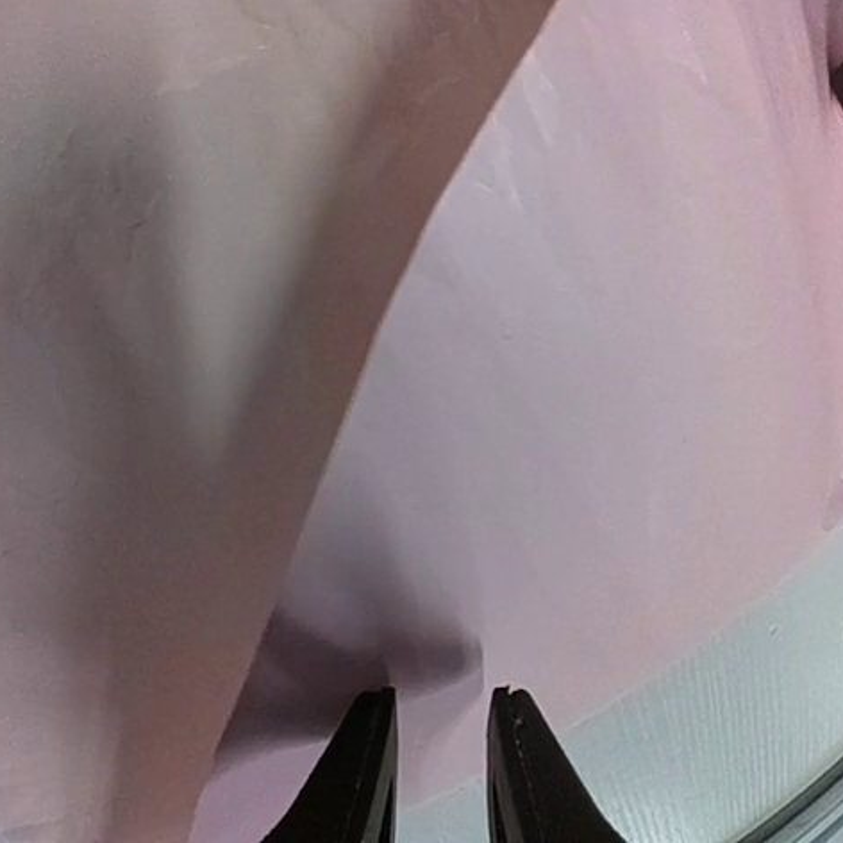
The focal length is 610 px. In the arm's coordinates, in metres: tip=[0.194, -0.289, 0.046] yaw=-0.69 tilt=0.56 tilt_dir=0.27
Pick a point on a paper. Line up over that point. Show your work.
Paper: at (645, 343)
Where the gripper would land: (387, 624)
Offset right in the picture ≈ 0.069 m
Offset up in the picture ≈ 0.067 m
Picture right, in the arm's axes = (cos(yaw), sin(yaw)) = (cos(-0.69), sin(-0.69)) = (0.771, -0.637)
Picture up, in the arm's axes = (-sin(yaw), cos(yaw)) = (0.637, 0.771)
Move = offset right × picture right + offset up × picture up = 0.069 × (0.771, -0.637) + 0.067 × (0.637, 0.771) = (0.096, 0.008) m
New position = tip + move = (0.194, -0.289) + (0.096, 0.008) = (0.290, -0.281) m
Distance to move = √(0.096² + 0.008²) = 0.096 m
Lined up before moving (within 0.02 m)? 0.096 ≥ 0.02, so no
